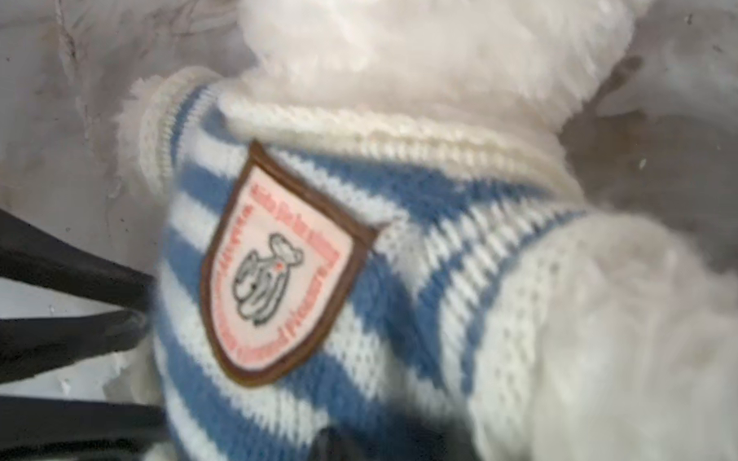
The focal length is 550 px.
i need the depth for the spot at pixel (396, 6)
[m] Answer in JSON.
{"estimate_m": 0.108}

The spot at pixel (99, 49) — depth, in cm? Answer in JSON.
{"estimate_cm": 26.3}

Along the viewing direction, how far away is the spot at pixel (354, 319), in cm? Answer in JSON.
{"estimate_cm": 9.5}

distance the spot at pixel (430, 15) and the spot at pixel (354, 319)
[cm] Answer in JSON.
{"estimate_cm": 5.8}

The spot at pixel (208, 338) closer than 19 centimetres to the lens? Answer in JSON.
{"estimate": true}

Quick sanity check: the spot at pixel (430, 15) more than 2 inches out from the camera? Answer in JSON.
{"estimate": true}

